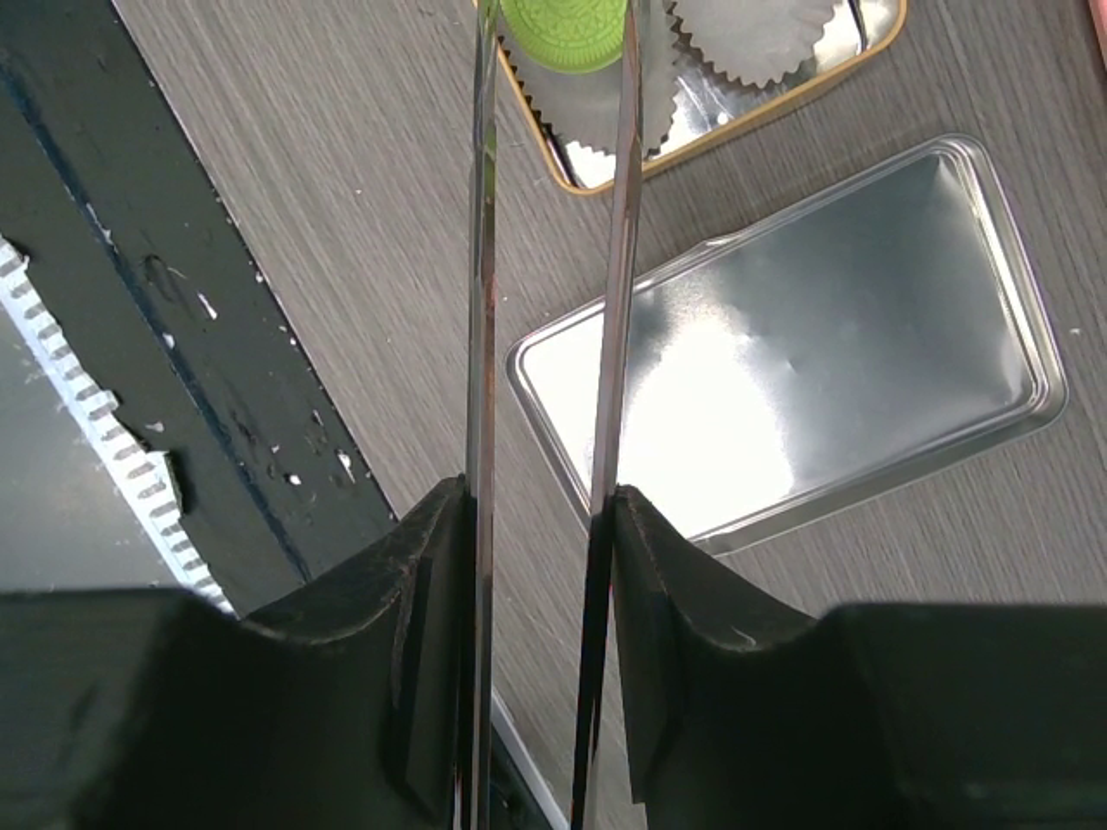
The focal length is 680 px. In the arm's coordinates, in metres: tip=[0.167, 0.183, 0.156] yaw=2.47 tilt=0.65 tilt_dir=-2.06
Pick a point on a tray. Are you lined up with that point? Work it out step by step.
Tray: pixel (836, 350)
Where the gripper would land if it went straight down: (596, 376)
Gap right in the image ~ 0.096 m
Gap up in the image ~ 0.015 m
Image right, in the arm's axes = (cos(yaw), sin(yaw)) = (cos(2.47), sin(2.47)) = (-0.783, 0.622)
Image up, in the arm's axes = (-sin(yaw), cos(yaw)) = (-0.622, -0.783)
Move = gap right * image right + gap up * image up = 0.096 * (-0.783, 0.622) + 0.015 * (-0.622, -0.783) = (-0.084, 0.048) m
Target = tip + move = (0.167, 0.183) + (-0.084, 0.048) = (0.083, 0.231) m
Distance to move = sqrt((-0.084)**2 + 0.048**2) = 0.097 m
Lined up (within 0.02 m)? 0.097 >= 0.02, so no
